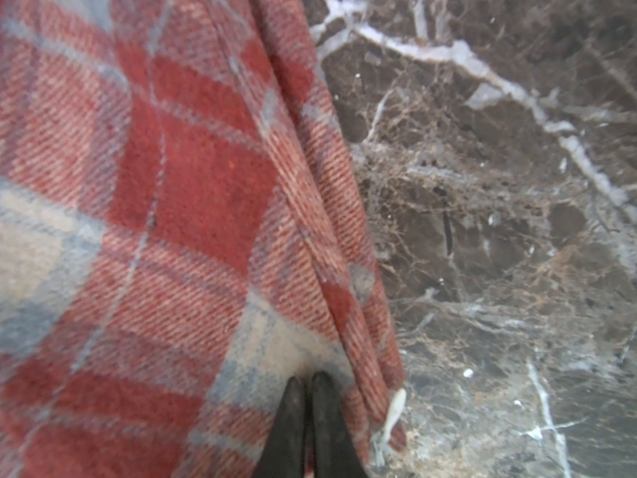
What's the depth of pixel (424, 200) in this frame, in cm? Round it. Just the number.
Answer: 11
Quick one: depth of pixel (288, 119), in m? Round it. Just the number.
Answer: 0.09
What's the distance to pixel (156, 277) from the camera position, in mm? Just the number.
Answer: 87
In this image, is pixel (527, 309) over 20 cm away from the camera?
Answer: No
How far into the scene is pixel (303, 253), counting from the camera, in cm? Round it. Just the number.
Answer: 9
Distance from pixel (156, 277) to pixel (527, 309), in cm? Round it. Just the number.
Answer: 15
